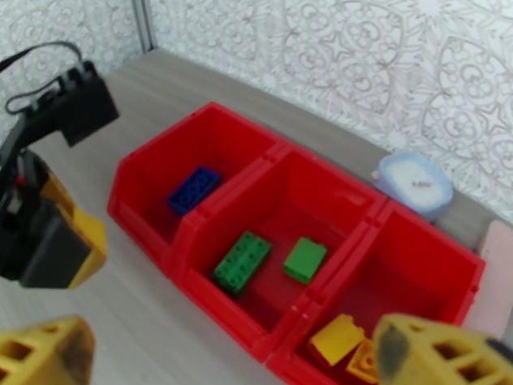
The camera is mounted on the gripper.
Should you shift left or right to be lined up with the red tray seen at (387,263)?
Right
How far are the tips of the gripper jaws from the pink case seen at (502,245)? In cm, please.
Approx. 37 cm
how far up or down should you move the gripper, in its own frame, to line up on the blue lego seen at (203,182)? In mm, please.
109 mm down
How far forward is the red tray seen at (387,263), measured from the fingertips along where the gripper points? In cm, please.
Approx. 19 cm
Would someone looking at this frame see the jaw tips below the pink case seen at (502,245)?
Yes
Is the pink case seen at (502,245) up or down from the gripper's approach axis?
Down
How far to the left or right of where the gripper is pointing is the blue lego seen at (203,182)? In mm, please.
43 mm left
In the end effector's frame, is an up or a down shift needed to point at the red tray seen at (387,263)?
Down
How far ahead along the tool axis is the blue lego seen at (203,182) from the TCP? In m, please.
Approx. 0.29 m
